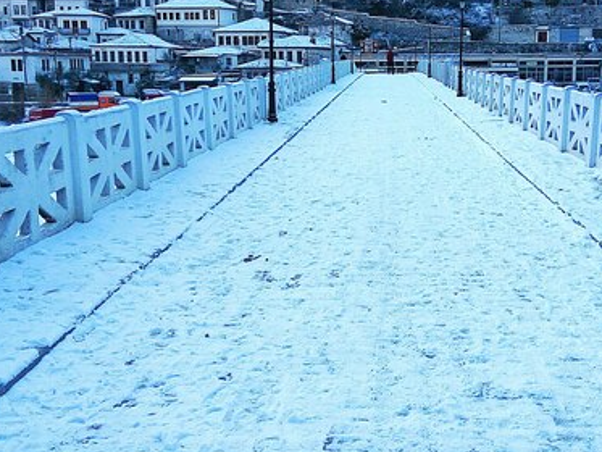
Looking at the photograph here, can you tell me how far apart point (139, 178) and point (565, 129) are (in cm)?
757

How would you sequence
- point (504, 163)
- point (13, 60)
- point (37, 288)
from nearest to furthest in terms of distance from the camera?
point (37, 288) → point (504, 163) → point (13, 60)

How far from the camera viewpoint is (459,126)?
1899 cm

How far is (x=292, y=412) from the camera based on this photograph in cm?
412

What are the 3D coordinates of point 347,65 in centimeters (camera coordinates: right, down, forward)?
(363, -1251, 6123)

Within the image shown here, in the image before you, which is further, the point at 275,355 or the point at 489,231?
the point at 489,231

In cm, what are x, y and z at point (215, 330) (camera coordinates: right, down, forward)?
(-56, 69, 538)

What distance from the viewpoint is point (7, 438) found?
4012mm

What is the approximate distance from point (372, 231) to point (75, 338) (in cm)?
361

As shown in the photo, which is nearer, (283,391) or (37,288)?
(283,391)

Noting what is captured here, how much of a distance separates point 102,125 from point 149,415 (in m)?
5.60

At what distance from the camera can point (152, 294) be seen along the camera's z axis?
246 inches

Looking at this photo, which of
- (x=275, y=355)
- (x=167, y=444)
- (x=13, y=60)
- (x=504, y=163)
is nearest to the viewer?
(x=167, y=444)

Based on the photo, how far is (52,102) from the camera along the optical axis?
57.5 metres

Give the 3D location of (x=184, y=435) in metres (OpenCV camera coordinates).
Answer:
(-0.55, 1.00, 3.94)

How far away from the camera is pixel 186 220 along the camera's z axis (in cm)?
887

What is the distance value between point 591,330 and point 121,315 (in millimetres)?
3226

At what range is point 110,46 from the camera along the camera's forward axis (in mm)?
75022

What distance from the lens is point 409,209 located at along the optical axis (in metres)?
9.23

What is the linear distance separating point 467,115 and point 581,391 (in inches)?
726

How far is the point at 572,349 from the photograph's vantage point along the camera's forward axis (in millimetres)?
4804

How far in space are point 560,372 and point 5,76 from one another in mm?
72834
